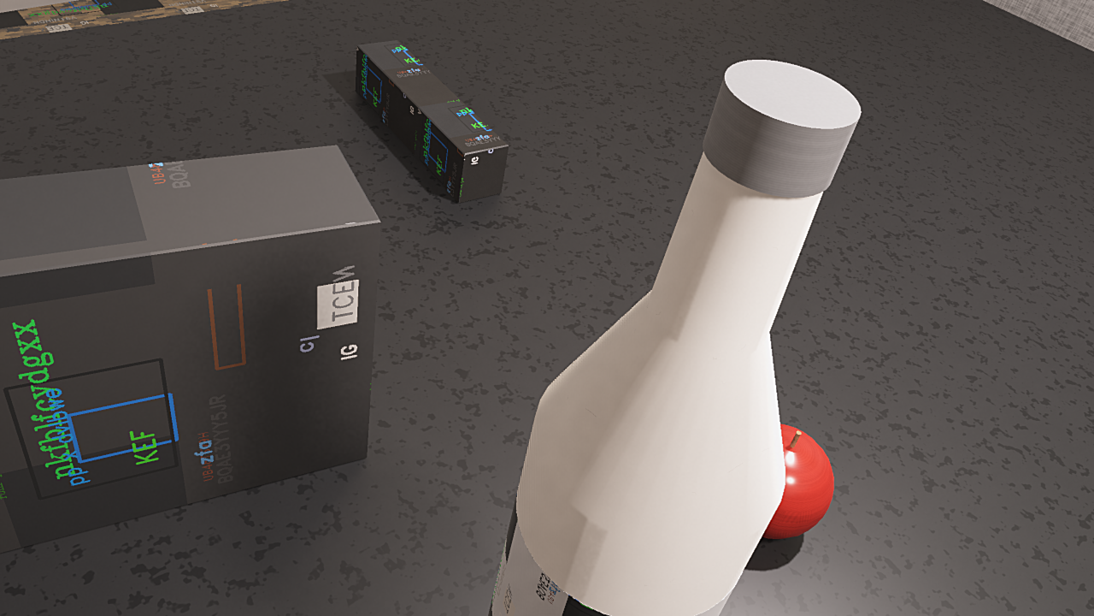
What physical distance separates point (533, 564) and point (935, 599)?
0.30 meters

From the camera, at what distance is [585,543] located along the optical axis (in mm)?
248

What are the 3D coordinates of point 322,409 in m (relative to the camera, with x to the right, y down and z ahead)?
(-0.109, 0.049, 0.437)

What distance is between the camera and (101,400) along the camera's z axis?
0.37 metres

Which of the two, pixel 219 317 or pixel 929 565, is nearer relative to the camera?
pixel 219 317

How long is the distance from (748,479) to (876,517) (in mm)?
306

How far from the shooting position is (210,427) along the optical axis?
411mm

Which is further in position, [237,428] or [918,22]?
[918,22]

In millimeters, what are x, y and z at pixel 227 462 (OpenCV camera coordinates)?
(-153, 74, 431)

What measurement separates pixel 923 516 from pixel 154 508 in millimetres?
411

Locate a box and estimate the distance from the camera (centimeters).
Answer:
(431, 121), 66.9 centimeters

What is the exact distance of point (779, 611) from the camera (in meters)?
0.45

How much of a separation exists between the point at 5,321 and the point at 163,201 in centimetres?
7.3

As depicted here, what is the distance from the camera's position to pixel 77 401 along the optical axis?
1.206ft

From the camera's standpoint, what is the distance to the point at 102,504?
1.351 feet

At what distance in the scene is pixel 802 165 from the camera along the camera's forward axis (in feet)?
0.62

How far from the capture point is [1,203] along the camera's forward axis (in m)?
0.35

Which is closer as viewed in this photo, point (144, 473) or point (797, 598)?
point (144, 473)
